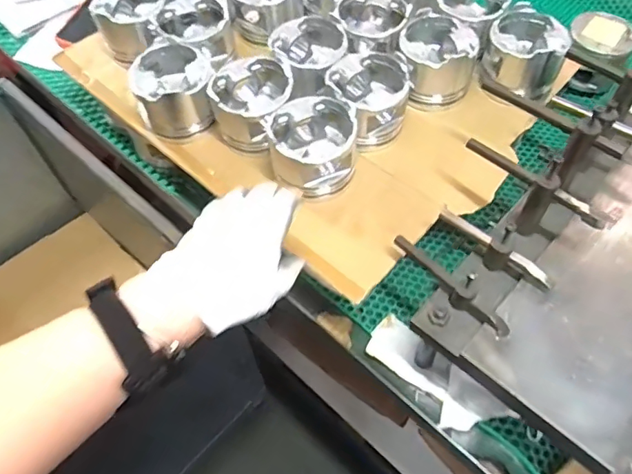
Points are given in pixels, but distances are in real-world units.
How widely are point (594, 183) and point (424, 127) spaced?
21.7 cm

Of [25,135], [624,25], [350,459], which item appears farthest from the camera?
[350,459]

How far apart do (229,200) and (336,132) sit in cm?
23.6

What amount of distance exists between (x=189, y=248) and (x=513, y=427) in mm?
398

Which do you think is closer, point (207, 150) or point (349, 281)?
point (349, 281)

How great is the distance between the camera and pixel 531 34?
0.702 meters

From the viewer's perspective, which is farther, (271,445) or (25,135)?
(271,445)

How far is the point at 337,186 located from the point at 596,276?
29.9 cm

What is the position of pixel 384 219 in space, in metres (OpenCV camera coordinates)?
(0.083, -0.022, 0.602)

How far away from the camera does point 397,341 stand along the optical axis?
2.002ft

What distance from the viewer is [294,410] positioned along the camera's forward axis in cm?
137.1

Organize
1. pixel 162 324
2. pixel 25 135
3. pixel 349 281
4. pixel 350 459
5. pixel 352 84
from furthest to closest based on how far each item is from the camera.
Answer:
pixel 350 459 > pixel 25 135 > pixel 352 84 > pixel 349 281 > pixel 162 324

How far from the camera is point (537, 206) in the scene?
1.691 ft

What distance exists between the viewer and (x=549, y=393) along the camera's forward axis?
17.53 inches

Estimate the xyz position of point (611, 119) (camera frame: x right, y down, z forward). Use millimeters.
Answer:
(319, -127, 532)

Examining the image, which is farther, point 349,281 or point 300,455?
point 300,455

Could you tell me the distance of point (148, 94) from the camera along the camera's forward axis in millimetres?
631

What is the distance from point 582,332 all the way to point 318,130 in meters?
0.371

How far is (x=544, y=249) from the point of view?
0.537 m

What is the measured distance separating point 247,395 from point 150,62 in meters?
0.746

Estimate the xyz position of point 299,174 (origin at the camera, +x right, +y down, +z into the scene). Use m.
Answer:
(-0.019, -0.073, 0.577)

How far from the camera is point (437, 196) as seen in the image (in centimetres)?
61.1

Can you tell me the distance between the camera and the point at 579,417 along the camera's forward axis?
43.8 cm
